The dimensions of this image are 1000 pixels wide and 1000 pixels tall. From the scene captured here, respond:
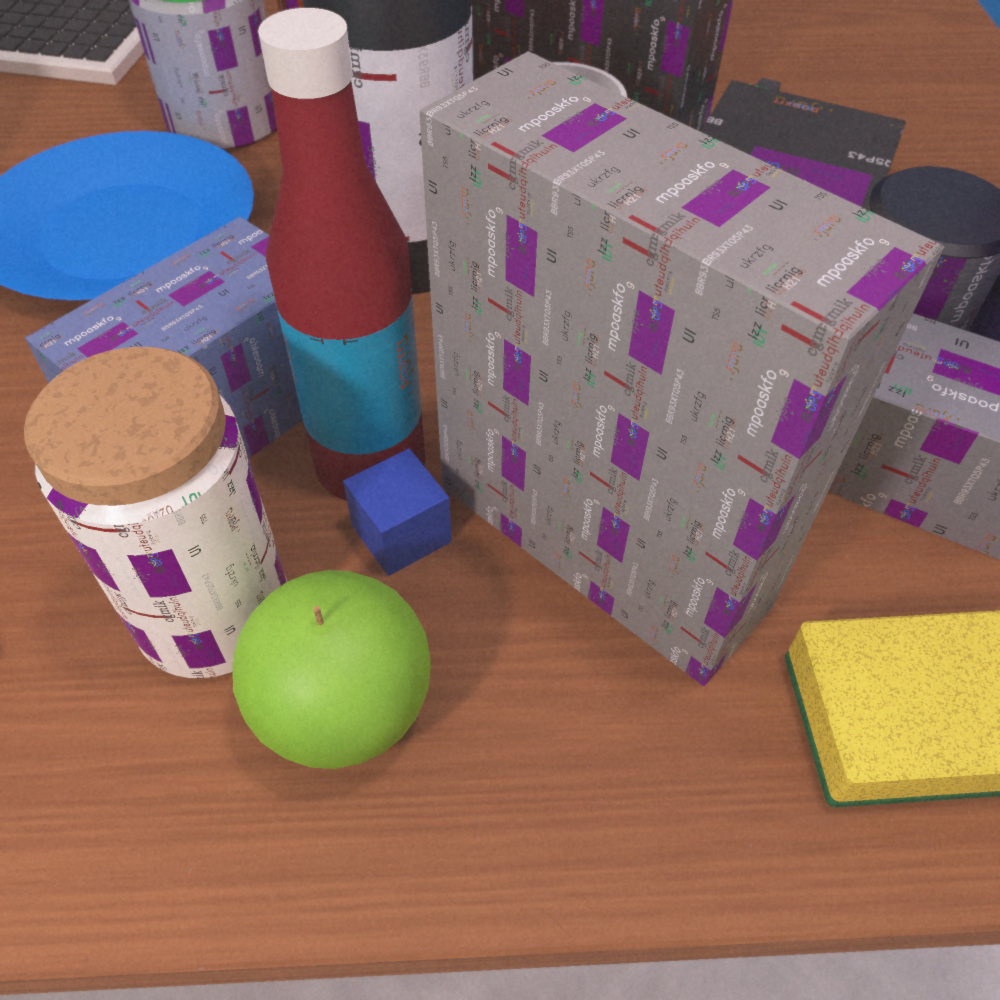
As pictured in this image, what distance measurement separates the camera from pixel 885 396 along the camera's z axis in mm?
433

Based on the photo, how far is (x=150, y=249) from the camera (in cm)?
60.2

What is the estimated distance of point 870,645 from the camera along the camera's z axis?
40.1 centimetres

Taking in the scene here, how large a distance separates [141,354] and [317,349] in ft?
0.254

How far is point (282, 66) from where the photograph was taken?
0.315 meters

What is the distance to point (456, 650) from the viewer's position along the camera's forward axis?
432 mm

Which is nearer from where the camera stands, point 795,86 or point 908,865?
point 908,865

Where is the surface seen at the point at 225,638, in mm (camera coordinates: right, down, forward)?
(-118, 59, 396)

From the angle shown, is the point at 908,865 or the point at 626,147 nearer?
the point at 626,147

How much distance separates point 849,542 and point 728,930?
20.5cm

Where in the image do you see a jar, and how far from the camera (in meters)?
(157, 501), 0.324 meters

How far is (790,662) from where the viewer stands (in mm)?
424

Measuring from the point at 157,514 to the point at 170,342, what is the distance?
13.7 cm

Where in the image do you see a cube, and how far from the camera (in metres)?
(399, 511), 0.435 metres

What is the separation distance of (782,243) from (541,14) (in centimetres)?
45.2

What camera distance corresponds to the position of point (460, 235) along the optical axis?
1.140 feet

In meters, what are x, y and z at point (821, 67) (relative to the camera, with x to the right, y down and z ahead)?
(0.265, -0.356, 0.762)

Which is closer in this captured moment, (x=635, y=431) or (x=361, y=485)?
(x=635, y=431)

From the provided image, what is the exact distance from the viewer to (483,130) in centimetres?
31.3
